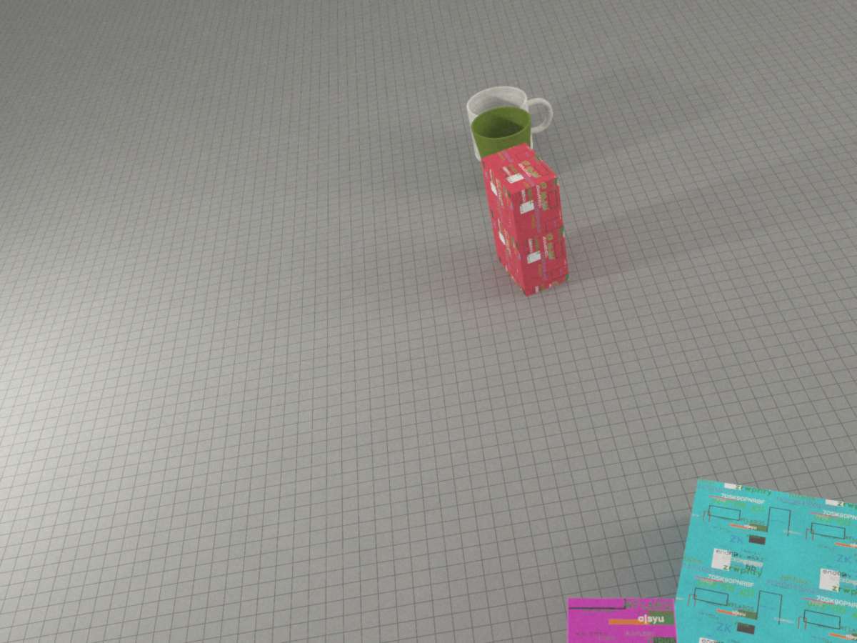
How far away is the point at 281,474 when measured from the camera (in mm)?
1045

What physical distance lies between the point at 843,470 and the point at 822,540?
14.0 centimetres

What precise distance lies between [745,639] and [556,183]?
552mm

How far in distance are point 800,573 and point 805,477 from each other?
158 millimetres

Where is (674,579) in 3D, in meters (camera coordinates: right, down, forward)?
(0.228, 0.239, 0.864)

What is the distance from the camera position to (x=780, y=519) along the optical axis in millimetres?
823

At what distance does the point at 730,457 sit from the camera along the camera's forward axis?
37.43 inches

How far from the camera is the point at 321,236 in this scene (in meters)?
1.368

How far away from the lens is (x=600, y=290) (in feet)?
3.842

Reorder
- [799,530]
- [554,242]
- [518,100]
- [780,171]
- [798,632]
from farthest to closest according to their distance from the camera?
[518,100]
[780,171]
[554,242]
[799,530]
[798,632]

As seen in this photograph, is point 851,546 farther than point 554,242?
No

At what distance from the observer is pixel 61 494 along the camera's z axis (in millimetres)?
1084

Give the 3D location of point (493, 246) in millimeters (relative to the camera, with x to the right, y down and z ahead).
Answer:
(89, -102, 1275)

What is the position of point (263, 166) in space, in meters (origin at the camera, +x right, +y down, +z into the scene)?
(-0.273, -0.258, 1.545)

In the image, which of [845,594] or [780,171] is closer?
[845,594]

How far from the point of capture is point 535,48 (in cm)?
166.9

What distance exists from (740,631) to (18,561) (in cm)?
75.3

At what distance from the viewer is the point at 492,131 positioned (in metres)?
1.363

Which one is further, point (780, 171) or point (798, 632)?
point (780, 171)

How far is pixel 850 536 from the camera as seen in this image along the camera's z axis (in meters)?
0.799

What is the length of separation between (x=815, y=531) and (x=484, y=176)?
57.1 cm

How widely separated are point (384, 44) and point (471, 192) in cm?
55.9

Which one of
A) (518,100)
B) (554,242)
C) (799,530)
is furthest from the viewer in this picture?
(518,100)
